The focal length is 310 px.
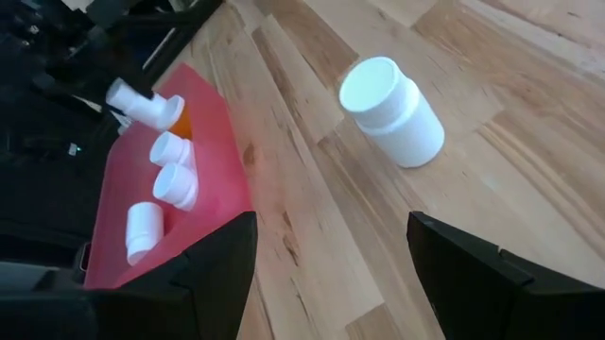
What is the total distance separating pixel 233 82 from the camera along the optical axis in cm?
43.8

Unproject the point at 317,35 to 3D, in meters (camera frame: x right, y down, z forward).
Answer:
(0.010, -0.155, 0.350)

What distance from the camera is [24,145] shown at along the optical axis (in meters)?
0.69

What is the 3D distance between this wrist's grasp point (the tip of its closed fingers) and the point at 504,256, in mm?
52

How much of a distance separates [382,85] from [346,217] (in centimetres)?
10.4

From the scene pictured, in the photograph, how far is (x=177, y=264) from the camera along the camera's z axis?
6.7cm

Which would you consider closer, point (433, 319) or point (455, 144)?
point (433, 319)

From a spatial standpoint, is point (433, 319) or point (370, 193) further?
point (370, 193)

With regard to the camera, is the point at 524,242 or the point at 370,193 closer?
the point at 524,242

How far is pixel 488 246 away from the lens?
7.7 centimetres

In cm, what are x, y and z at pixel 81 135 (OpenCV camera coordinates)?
(-58.3, -9.1, 77.8)

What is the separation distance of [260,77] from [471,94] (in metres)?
0.26

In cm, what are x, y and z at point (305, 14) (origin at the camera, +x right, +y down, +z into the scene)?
(-0.4, -19.8, 38.5)

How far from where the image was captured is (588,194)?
5.75 inches

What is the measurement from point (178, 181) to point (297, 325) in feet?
0.52

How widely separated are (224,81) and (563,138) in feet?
1.35

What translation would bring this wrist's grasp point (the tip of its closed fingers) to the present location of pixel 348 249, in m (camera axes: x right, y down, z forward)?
(0.017, 0.037, 0.106)

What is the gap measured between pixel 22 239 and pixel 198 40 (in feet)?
6.81

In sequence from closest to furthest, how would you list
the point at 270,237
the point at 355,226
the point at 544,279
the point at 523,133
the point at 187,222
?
1. the point at 544,279
2. the point at 523,133
3. the point at 355,226
4. the point at 187,222
5. the point at 270,237

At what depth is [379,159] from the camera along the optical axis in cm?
22.9

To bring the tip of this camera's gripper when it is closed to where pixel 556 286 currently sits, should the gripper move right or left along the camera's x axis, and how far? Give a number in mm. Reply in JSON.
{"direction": "right", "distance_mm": 37}

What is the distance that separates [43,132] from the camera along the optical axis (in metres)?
0.72

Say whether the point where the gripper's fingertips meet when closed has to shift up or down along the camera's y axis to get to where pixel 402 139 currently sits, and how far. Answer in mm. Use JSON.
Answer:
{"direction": "up", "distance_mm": 37}

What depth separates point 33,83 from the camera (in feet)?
1.04

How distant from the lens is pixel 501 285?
63 millimetres

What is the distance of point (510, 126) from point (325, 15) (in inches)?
10.02

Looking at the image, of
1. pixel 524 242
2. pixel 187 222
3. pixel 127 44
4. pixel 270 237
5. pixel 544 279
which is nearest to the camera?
pixel 544 279
